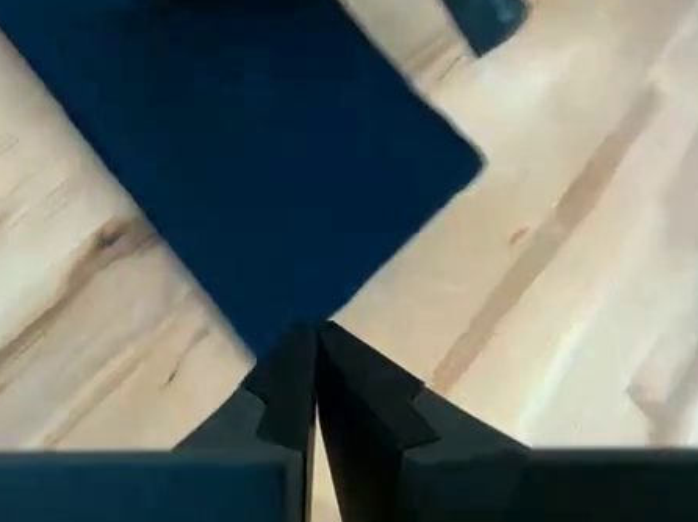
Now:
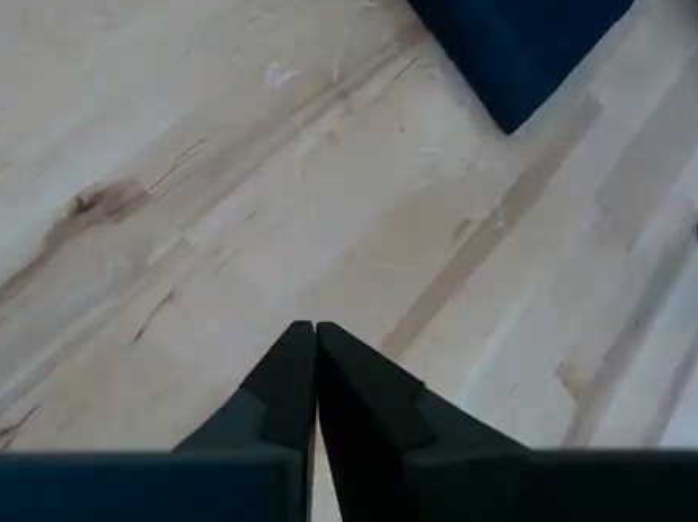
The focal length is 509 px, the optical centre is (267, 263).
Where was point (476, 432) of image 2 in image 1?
on the gripper
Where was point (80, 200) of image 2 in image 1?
[102, 234]
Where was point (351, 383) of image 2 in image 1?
on the gripper
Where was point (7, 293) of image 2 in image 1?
[27, 340]
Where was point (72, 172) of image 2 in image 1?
[91, 204]
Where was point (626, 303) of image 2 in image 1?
out of view
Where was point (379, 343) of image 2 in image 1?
[432, 370]
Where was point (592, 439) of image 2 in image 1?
hidden
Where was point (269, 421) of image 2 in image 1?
on the gripper
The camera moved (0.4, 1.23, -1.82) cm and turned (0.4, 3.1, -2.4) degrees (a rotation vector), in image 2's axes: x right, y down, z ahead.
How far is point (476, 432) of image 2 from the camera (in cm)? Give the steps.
Match in image 1: it moves with the camera, so can't triangulate
Depth: about 6.2 cm
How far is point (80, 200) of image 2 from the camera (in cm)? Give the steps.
Match in image 1: (102, 234)
Lens distortion: small
Corrected for the turn = (102, 234) rotated by (-0.4, -3.1, 2.4) degrees = (72, 229)
Disparity in y = 229 - 200 = 29 px
Pixels from centre = 229 - 263 = -34 px
Depth = (focal length * move down - pixels from centre * move ahead) / disparity = (509 * 1.23 - (-34) * (-1.82)) / 29 = (626.07 - 61.88) / 29 = 564.19 / 29 = 19.5 cm
